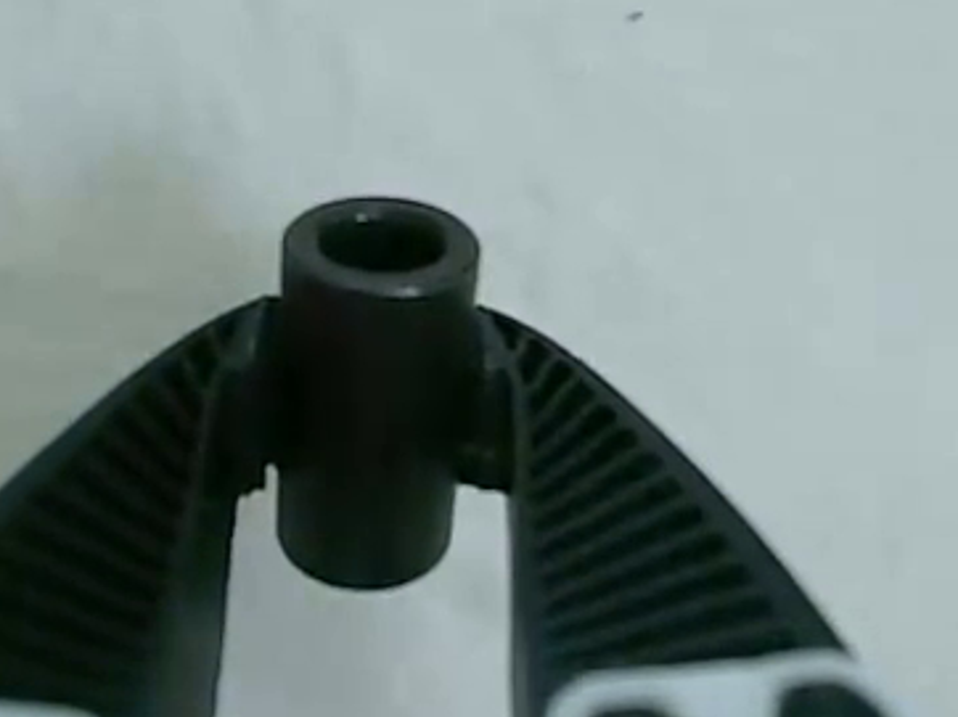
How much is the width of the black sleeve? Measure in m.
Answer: 0.022
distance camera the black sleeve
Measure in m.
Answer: 0.116
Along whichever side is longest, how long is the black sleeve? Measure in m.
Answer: 0.041
